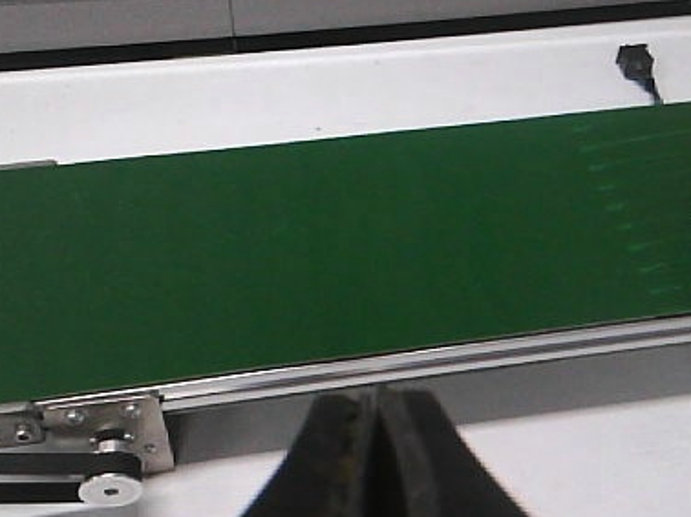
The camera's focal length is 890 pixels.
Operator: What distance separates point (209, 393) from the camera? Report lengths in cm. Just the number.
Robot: 39.8
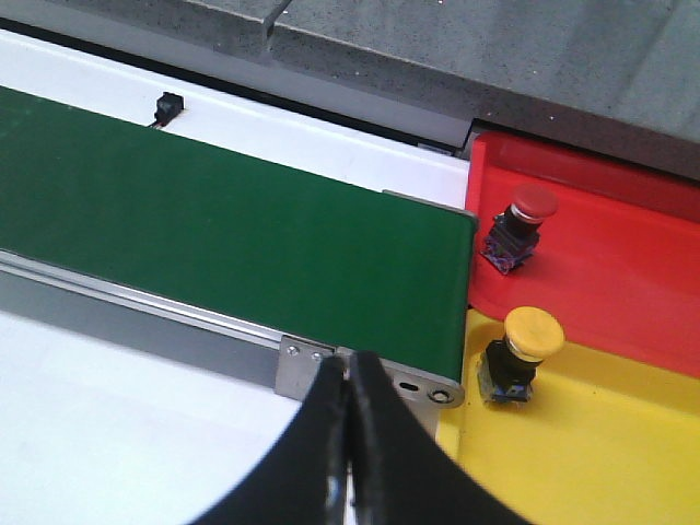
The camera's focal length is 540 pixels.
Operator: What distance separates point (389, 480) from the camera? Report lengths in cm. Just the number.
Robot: 6.9
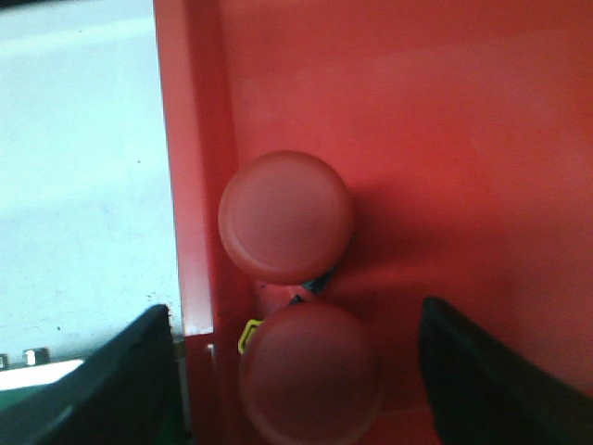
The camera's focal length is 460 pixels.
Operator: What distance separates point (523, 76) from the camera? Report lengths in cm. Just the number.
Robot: 20.5
